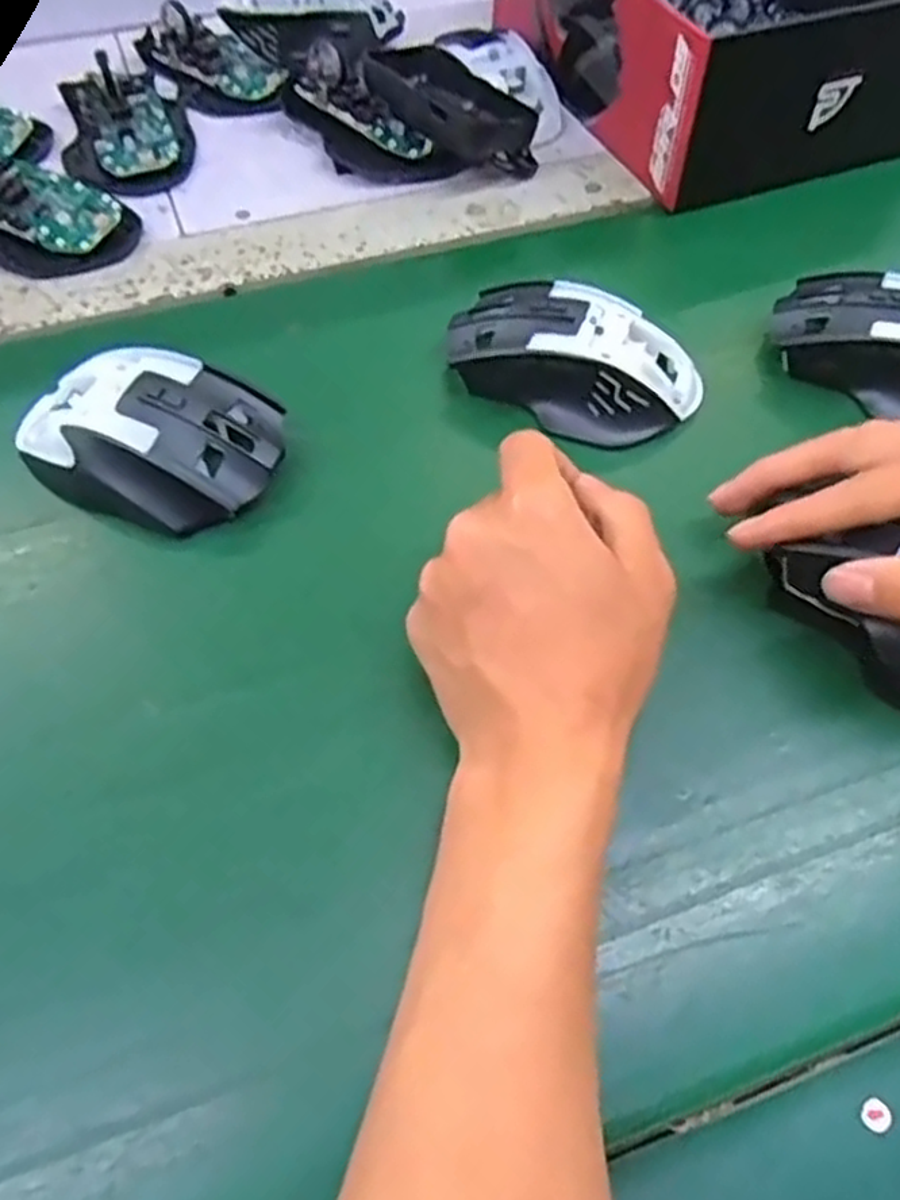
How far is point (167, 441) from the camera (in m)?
0.354
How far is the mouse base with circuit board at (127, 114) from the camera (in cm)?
51.7
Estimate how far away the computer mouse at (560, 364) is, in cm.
40.2
